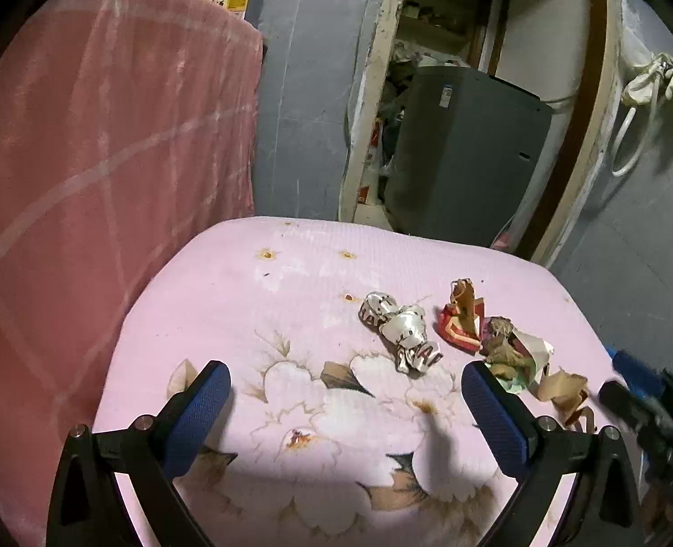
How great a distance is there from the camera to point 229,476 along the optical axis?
90mm

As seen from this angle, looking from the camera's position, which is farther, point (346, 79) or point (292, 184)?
point (292, 184)

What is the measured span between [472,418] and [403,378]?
1.95 inches

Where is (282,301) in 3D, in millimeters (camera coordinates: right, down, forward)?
(-37, 19, 185)

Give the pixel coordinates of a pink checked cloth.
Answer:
(94,161)

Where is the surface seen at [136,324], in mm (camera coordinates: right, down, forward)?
(-137, 33, 150)

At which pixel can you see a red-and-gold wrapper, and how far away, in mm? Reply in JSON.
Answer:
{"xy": [460, 319], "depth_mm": 187}

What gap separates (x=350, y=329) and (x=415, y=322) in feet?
0.14

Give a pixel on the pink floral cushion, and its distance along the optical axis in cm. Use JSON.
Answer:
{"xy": [270, 296], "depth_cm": 18.6}

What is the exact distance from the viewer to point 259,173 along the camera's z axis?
0.58 meters

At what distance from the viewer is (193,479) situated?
3.31 inches

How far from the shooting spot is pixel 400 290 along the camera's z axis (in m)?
0.23

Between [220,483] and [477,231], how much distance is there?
128.5cm

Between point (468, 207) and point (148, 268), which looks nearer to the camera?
point (148, 268)

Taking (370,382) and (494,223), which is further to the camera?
(494,223)

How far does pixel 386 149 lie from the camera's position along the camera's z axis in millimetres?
1452

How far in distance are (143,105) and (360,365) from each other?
23.8cm

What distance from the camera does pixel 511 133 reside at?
83.9 centimetres

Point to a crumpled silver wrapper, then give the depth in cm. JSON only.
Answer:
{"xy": [401, 332], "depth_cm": 16.6}

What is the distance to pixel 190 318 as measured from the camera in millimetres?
158

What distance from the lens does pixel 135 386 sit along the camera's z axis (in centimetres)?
11.5

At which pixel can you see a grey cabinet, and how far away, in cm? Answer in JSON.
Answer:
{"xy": [463, 157], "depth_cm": 90.8}
